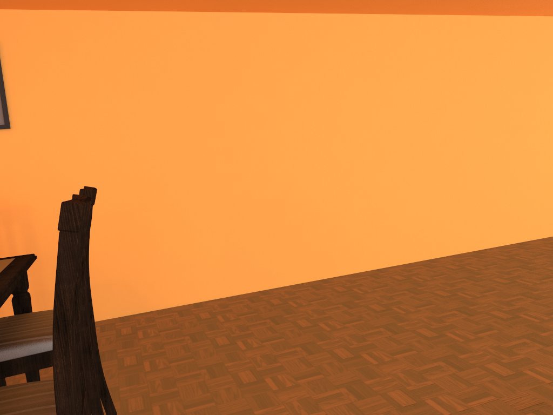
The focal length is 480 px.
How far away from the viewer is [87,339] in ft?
4.39

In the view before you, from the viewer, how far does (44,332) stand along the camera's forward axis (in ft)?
4.37

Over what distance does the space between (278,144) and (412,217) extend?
1.12 m

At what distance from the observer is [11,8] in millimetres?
2462

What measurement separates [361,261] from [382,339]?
1197mm

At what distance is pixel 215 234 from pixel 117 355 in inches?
37.5

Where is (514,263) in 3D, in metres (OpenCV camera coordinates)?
(1.57, 0.37, 3.15)

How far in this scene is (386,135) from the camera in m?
3.27

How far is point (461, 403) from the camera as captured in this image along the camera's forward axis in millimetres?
1540

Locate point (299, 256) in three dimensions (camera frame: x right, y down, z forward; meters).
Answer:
(0.15, 0.32, 3.12)

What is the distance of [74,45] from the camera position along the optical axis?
2.59 m

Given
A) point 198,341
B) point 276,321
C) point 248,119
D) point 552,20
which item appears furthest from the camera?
point 552,20

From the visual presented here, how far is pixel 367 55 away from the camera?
10.4 feet

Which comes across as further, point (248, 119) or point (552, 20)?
point (552, 20)

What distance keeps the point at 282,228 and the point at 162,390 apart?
1446mm

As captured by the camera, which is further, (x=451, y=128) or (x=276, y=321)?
(x=451, y=128)

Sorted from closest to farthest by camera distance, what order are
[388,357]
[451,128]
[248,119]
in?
[388,357], [248,119], [451,128]

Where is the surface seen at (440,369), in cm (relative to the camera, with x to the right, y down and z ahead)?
(61, 60, 178)

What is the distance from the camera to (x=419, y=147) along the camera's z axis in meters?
3.37

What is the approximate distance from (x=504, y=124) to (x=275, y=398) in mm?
2892

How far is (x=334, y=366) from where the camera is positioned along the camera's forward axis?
6.21 feet

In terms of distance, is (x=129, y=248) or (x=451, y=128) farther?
(x=451, y=128)

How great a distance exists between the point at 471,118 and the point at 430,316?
70.8 inches
